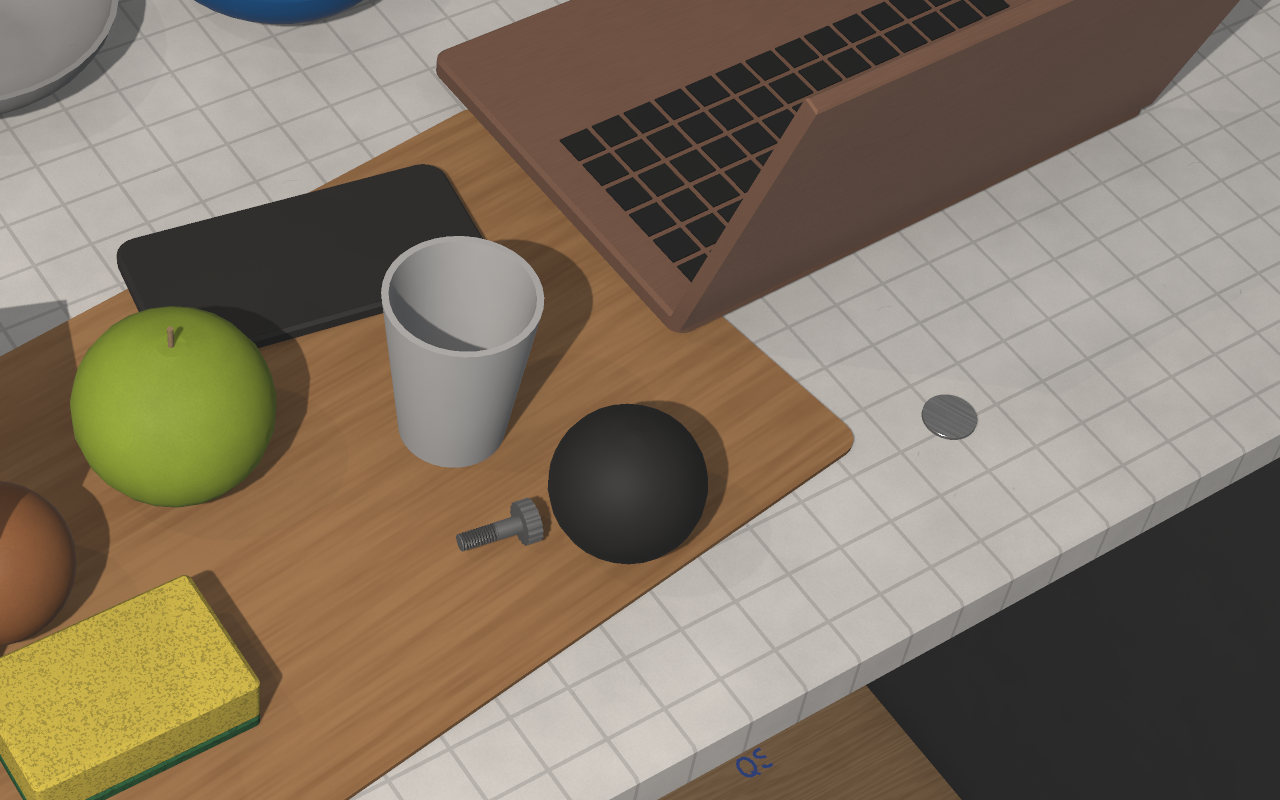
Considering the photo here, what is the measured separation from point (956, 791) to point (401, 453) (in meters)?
1.080

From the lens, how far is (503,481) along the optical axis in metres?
1.046

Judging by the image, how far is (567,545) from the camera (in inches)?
40.48

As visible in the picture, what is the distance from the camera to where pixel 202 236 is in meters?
1.106

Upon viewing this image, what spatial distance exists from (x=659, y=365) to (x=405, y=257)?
0.146 metres

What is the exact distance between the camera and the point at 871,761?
203.2 centimetres

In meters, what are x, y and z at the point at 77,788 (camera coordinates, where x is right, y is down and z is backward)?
(-0.210, 0.145, -0.908)

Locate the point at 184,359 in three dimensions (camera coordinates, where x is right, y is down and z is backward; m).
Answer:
(-0.182, -0.016, -0.970)

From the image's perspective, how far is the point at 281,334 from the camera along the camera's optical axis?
107.6cm

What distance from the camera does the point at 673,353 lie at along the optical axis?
1.104 meters

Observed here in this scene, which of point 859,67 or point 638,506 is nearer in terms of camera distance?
point 638,506

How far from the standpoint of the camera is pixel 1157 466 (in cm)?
109.7

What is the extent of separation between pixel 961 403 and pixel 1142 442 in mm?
84

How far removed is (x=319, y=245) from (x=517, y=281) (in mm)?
134

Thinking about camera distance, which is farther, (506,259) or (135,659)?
(506,259)

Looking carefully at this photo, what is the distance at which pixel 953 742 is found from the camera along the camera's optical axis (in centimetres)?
199.2

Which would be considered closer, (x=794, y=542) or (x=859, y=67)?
(x=794, y=542)
